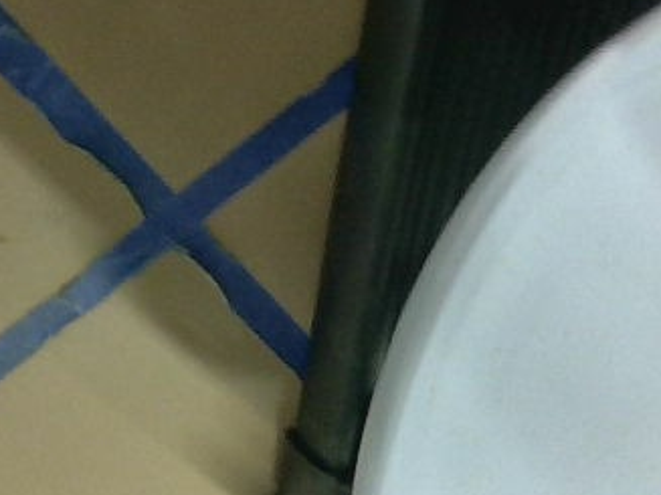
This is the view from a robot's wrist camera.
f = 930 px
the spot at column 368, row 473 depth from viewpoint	153 millimetres
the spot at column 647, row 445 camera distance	186 millimetres
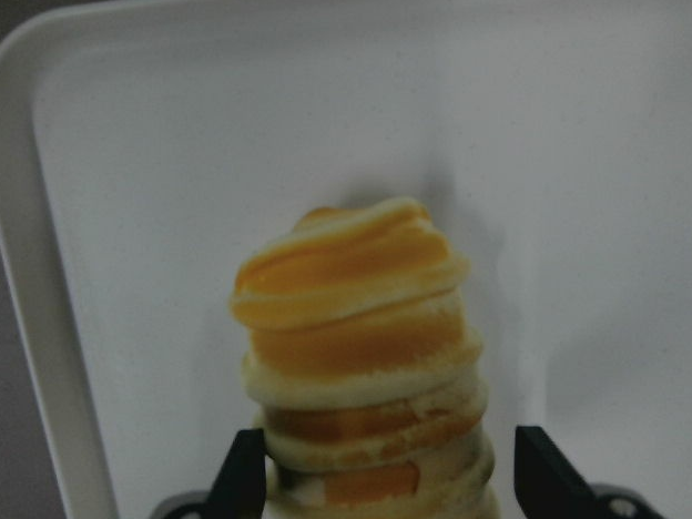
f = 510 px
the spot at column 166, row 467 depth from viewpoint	178 millimetres
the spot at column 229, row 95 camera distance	151 millimetres
